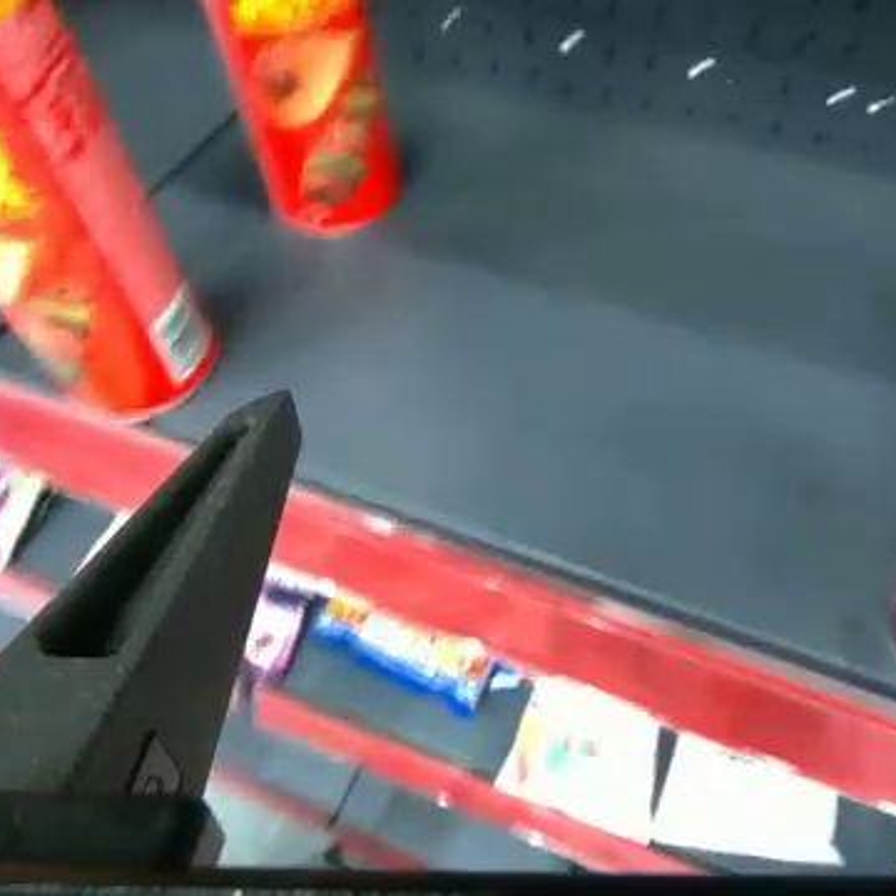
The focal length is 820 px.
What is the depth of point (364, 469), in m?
0.332
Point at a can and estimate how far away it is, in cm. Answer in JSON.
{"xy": [294, 41], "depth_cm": 33.8}
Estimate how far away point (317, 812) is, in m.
1.009
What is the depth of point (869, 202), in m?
0.431
